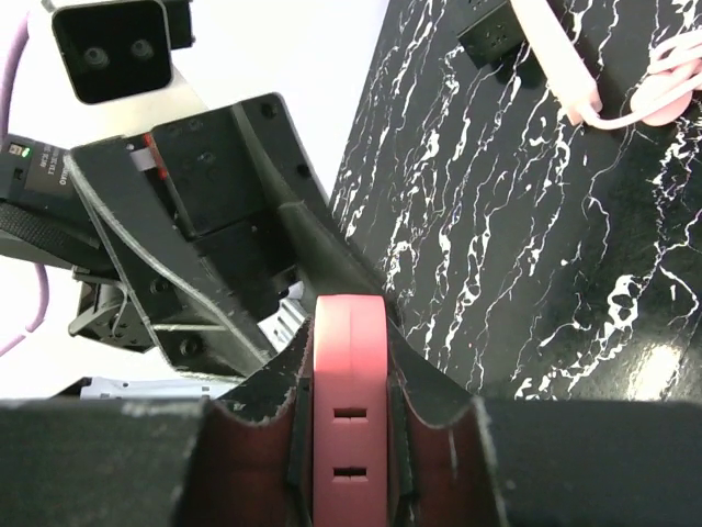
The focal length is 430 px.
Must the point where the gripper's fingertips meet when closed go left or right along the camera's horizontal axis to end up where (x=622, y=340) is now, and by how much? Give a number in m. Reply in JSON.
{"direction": "right", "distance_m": 0.214}

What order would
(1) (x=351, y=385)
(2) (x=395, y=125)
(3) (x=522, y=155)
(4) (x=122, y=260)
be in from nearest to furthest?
(1) (x=351, y=385) < (4) (x=122, y=260) < (3) (x=522, y=155) < (2) (x=395, y=125)

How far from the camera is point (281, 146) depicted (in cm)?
19.2

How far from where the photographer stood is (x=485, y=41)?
0.464 meters

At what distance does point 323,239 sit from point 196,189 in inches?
2.45

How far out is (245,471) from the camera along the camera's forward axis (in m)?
0.053

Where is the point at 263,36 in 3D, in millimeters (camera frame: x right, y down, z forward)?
(-150, -379, 700)

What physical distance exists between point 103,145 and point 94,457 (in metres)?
0.161

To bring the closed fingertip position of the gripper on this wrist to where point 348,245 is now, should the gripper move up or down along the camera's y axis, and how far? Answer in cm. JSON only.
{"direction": "up", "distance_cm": 2.9}

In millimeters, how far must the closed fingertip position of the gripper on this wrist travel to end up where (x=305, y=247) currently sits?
58

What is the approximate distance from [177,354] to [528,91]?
1.441 feet

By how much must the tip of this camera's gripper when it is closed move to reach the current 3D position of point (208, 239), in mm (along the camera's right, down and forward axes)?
(-65, -32, 45)

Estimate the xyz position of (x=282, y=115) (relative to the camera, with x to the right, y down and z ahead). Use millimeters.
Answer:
(-33, -70, 197)

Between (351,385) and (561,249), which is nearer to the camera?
(351,385)

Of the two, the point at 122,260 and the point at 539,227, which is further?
the point at 539,227

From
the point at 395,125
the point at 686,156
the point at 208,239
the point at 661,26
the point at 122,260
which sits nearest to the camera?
the point at 122,260

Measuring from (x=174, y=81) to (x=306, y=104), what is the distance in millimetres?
600

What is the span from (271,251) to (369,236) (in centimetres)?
45.6

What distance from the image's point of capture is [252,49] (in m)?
0.697

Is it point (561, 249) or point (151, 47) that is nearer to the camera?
point (151, 47)

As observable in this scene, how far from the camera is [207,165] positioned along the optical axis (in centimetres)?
19.1

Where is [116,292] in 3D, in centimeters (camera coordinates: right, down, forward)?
(-16.3, 1.7, 29.1)

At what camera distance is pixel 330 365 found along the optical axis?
0.330 feet

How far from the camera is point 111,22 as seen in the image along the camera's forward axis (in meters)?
0.165

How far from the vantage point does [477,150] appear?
0.503 m

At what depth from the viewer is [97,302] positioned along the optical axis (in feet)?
0.979

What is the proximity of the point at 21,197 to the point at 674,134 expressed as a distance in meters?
0.441
